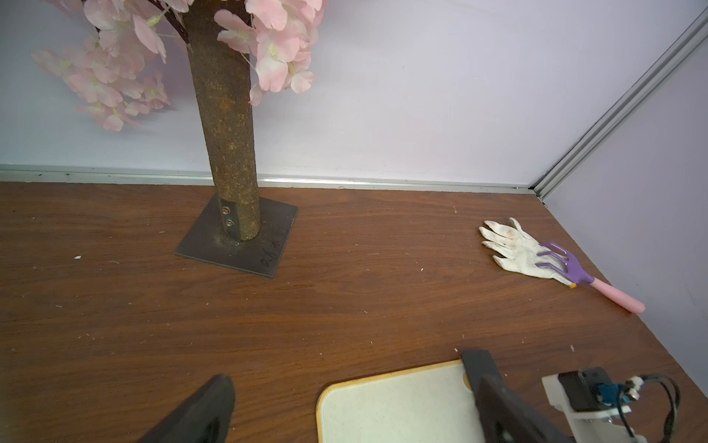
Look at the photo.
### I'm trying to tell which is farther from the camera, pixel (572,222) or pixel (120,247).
pixel (572,222)

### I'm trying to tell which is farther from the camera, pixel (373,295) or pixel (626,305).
pixel (626,305)

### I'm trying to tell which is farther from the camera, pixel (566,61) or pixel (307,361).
pixel (566,61)

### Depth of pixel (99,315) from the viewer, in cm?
29.0cm

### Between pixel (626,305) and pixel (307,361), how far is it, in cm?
59.7cm

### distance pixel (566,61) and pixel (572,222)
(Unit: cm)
35.6cm

